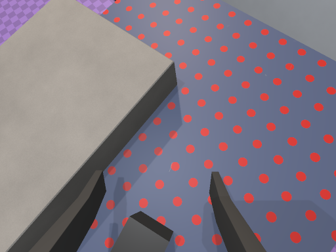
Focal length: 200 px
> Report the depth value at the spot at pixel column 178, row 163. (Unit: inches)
The camera is 7.0 inches from the spot at pixel column 178, row 163.
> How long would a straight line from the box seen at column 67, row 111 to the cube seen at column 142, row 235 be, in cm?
They're about 11.3 centimetres apart.
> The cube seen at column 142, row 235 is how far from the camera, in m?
About 0.135 metres.
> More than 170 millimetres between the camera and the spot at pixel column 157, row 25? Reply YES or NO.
YES
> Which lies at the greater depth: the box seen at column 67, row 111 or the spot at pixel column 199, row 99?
The spot at pixel column 199, row 99 lies farther out.
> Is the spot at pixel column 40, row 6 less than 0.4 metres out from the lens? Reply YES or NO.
YES
